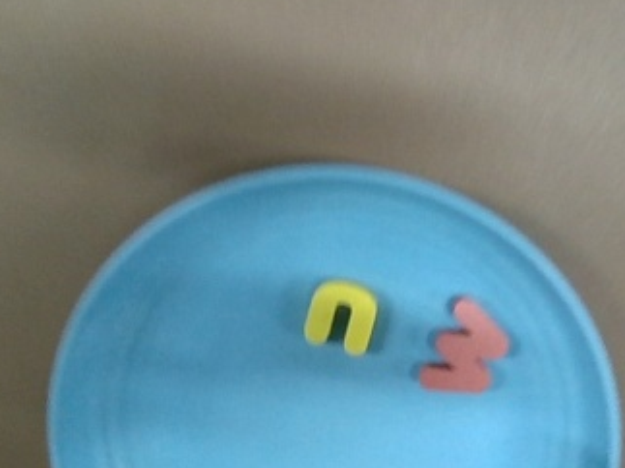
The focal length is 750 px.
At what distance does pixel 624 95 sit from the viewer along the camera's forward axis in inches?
9.66

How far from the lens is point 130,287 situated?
0.266 meters

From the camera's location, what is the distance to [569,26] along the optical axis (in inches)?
9.63

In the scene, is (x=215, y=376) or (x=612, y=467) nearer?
(x=612, y=467)

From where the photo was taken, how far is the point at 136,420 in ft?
0.933

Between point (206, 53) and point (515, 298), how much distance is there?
0.447 feet

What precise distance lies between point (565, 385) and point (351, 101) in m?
0.126

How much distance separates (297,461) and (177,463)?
0.147 feet

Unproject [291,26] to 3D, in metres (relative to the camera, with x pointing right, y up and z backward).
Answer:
(-0.006, 0.070, -0.259)

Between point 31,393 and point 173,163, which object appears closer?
point 173,163

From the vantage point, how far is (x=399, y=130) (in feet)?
0.850

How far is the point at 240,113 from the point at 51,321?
0.105 meters

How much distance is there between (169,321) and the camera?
0.277 meters

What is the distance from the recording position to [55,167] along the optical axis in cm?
28.0

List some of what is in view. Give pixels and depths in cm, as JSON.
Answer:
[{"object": "sky-blue round plastic plate", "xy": [188, 451], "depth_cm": 28.6}]

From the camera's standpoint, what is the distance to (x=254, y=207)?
0.841 feet

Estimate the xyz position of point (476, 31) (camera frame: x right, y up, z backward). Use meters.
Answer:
(0.056, 0.068, -0.250)

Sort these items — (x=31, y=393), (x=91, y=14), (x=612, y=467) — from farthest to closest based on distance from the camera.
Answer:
(x=31, y=393)
(x=91, y=14)
(x=612, y=467)
